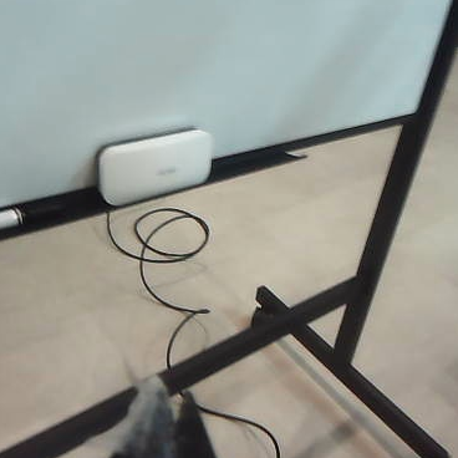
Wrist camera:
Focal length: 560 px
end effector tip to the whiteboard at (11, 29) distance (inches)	17
